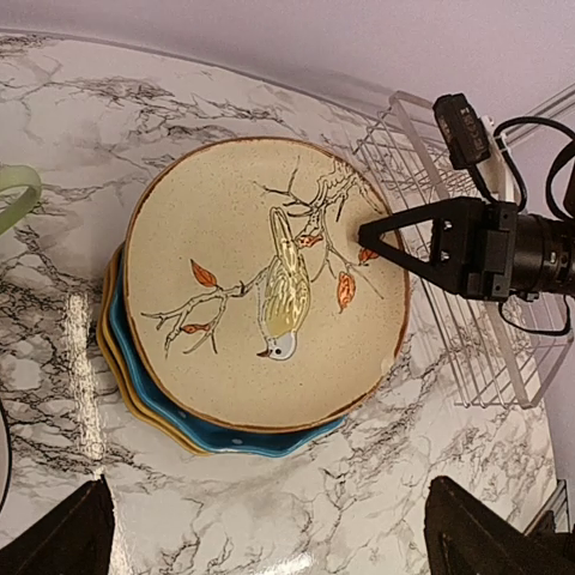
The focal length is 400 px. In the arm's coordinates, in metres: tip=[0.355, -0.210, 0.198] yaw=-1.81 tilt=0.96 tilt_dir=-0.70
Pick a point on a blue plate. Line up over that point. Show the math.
Blue plate: at (215, 437)
Spot straight below the gripper: (115, 469)
Error right in the image ≈ 0.053 m
Error up in the image ≈ 0.024 m
Image right, in the arm's axes = (cos(yaw), sin(yaw)) = (cos(-1.81), sin(-1.81)) = (-0.237, -0.972)
Image up, in the arm's axes = (-sin(yaw), cos(yaw)) = (0.972, -0.237)
Move = error right × image right + error up × image up = 0.053 × (-0.237, -0.972) + 0.024 × (0.972, -0.237) = (0.011, -0.057) m
Target = tip + move = (0.355, -0.210) + (0.011, -0.057) = (0.366, -0.267) m
Distance to move = √(0.011² + (-0.057)²) = 0.058 m
Lined up before the move (within 0.02 m)? 0.058 ≥ 0.02, so no
